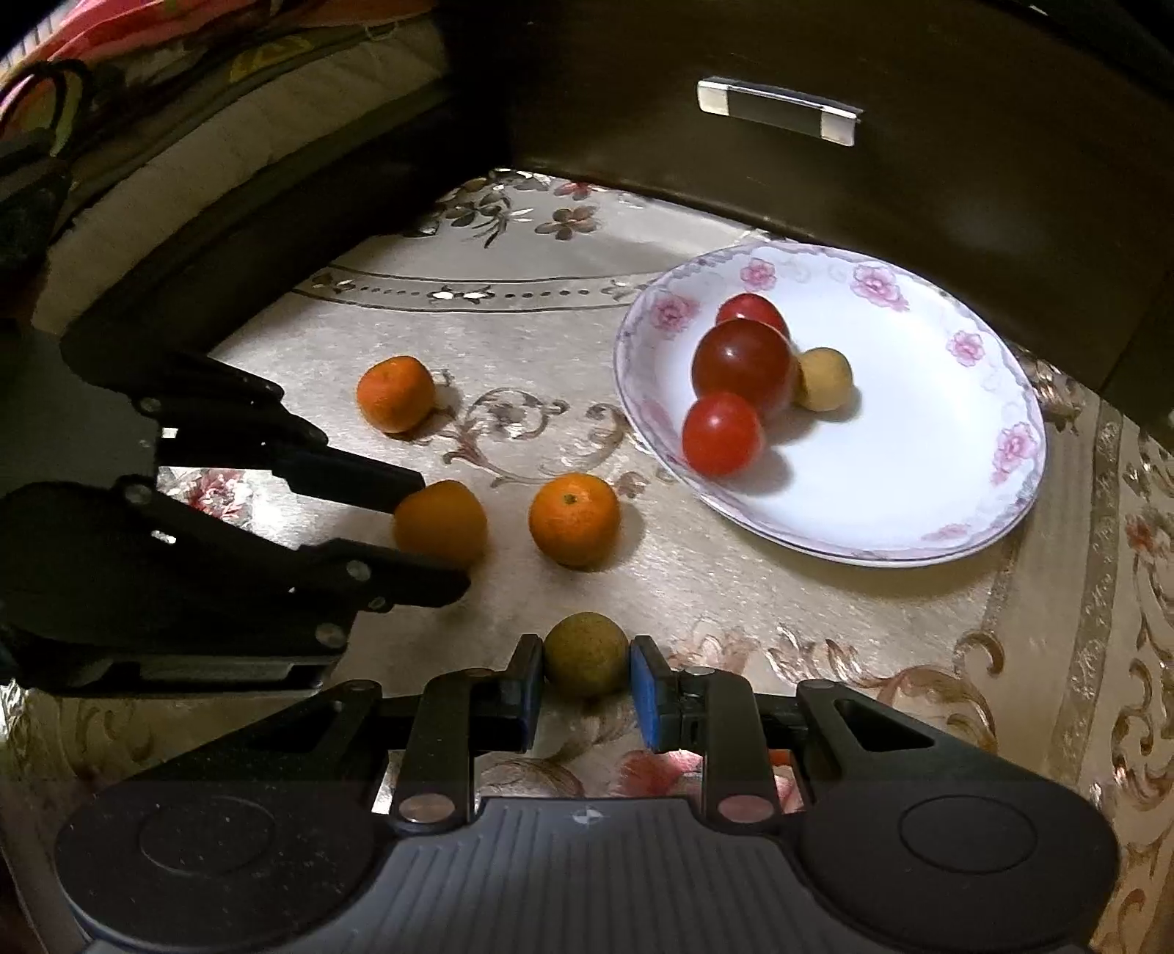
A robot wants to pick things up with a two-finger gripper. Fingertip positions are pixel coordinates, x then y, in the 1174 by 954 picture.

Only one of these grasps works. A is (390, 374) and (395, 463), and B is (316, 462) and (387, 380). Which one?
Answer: A

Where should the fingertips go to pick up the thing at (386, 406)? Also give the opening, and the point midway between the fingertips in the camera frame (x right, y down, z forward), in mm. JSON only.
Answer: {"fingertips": [[369, 454], [434, 369]], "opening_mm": 54, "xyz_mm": [-85, -49, 234]}

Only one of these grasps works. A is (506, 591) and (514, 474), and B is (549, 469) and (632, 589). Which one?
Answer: B

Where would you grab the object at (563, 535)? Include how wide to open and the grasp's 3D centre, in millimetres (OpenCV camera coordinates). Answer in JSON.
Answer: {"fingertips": [[519, 498], [638, 572]], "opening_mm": 53, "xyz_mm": [-5, 5, 191]}

